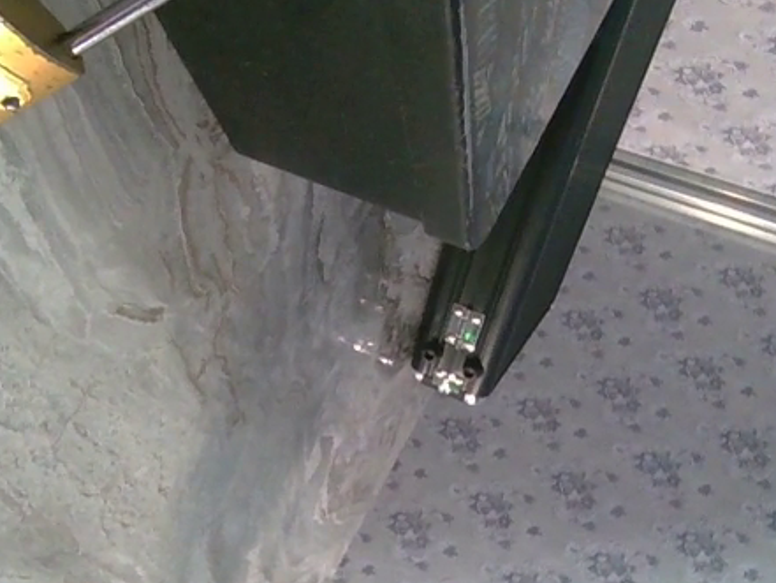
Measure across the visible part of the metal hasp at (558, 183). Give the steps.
True size ≈ 31.5 cm
Edge pixels: (426, 383), (668, 19)
Size in pixels = √((668 − 426)² + (383 − 19)²) = 437 px
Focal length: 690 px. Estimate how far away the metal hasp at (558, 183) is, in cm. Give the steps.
Distance = focal length × true size ÷ size in pixels = 690 × 31.5 ÷ 437 = 49.7 cm
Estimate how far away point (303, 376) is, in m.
0.364
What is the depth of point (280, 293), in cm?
29.9
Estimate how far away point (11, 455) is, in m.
0.194
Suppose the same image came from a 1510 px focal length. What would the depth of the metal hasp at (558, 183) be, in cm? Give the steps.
Distance = focal length × true size ÷ size in pixels = 1510 × 31.5 ÷ 437 = 108.8 cm
